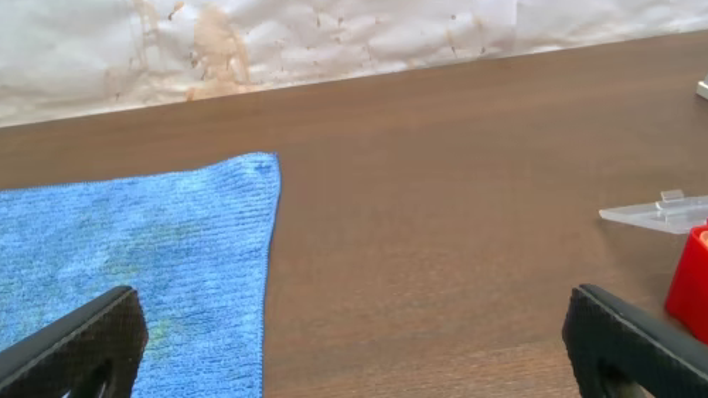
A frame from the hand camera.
> In 3D, how far are the fingertips from the blue cloth seen at 164,234, in centimeters? Roughly is fine.
33 centimeters
